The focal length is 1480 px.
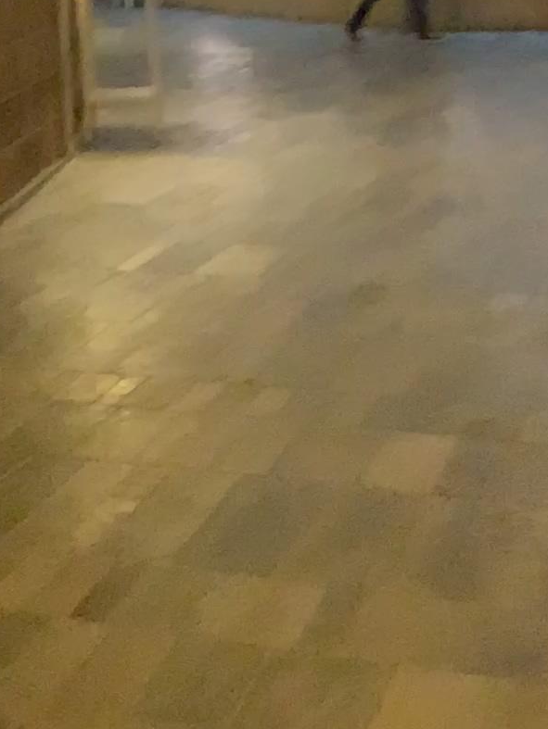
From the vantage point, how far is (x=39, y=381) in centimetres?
489

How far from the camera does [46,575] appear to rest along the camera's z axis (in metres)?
3.46

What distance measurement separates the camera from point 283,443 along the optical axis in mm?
4284

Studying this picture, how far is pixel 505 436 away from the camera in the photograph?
432 cm

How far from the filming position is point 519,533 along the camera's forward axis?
3.69 m

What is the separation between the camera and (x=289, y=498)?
3895 mm
